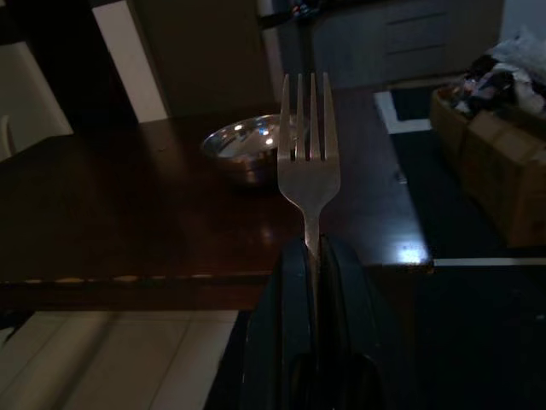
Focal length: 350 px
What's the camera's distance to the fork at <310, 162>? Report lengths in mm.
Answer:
Looks like 123 millimetres.
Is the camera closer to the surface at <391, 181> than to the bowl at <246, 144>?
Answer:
Yes
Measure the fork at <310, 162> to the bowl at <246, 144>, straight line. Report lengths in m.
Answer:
My estimate is 0.393 metres.
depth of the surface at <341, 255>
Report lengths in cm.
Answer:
Its depth is about 9.0 centimetres.
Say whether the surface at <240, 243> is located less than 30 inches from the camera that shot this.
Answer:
Yes
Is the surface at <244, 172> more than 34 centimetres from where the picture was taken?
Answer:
Yes
